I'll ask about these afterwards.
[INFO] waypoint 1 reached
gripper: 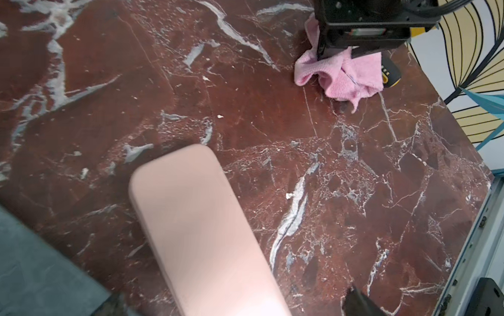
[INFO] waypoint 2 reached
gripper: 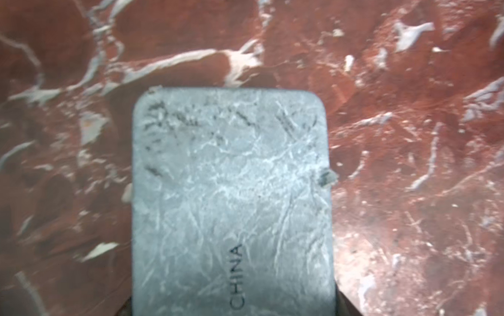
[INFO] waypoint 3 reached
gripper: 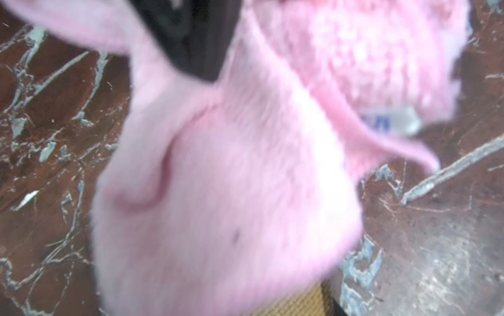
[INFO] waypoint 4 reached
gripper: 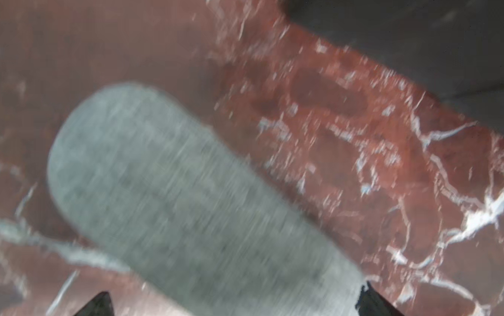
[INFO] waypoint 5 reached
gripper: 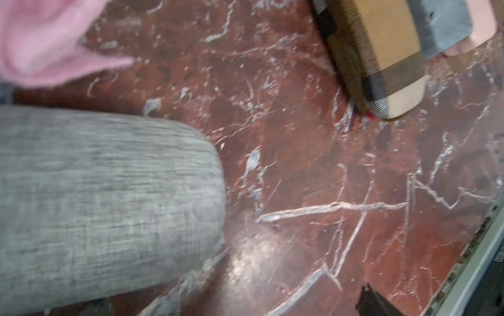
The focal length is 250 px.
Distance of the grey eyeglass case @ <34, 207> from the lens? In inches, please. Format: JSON {"value_in": 2.7}
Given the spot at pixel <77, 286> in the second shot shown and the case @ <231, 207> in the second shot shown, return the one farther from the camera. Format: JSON {"value": "spot at pixel <77, 286> in the second shot shown"}
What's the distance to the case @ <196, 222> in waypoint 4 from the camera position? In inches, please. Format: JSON {"value_in": 5.1}
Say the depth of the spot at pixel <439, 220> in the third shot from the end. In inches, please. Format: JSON {"value_in": 4.6}
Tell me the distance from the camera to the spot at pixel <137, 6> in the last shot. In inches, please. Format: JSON {"value_in": 5.1}
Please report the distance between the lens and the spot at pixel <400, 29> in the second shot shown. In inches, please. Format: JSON {"value_in": 5.5}
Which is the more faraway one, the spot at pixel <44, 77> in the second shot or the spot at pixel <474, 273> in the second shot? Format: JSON {"value": "spot at pixel <474, 273> in the second shot"}
